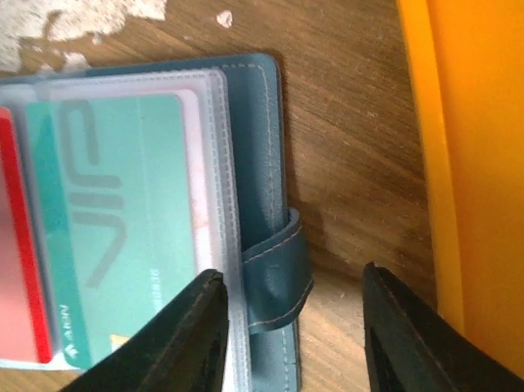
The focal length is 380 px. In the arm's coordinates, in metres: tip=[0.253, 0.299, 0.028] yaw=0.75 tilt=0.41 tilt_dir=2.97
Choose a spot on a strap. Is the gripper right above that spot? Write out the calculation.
Strap: at (277, 264)
Spot straight below the gripper: (300, 280)
Offset right in the picture ≈ -0.005 m
Offset up in the picture ≈ 0.005 m
Picture right, in the arm's axes = (cos(yaw), sin(yaw)) = (cos(0.75), sin(0.75)) = (0.732, 0.682)
Picture up, in the arm's axes = (-sin(yaw), cos(yaw)) = (-0.682, 0.732)
Move = offset right × picture right + offset up × picture up = -0.005 × (0.732, 0.682) + 0.005 × (-0.682, 0.732) = (-0.007, 0.000) m
Target = tip + move = (0.253, 0.299) + (-0.007, 0.000) = (0.246, 0.299) m
Length of the move = √((-0.007)² + 0.000²) = 0.007 m
Lined up (within 0.02 m)? 0.007 < 0.02, so yes
